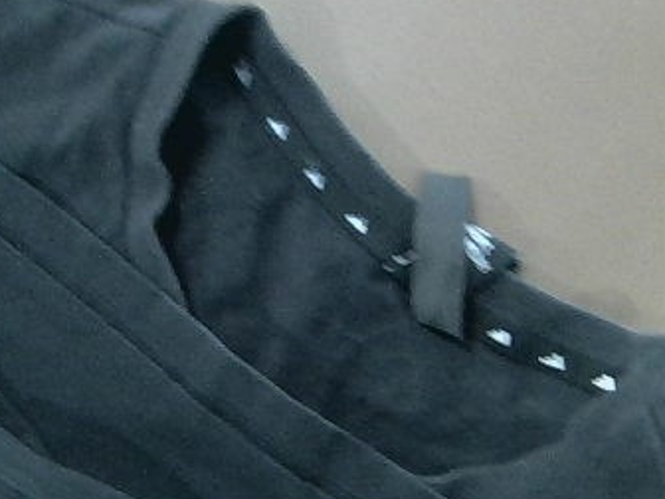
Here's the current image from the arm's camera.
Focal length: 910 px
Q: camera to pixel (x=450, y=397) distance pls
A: 0.291 m
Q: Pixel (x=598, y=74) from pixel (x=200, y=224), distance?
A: 0.135 m
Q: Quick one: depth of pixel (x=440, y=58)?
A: 0.300 m
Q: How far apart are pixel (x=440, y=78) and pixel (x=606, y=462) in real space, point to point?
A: 0.130 m
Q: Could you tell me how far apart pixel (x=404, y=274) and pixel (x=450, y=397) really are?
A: 0.042 m
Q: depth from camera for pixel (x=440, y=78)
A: 0.300 m
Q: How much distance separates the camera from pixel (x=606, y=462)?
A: 0.263 m
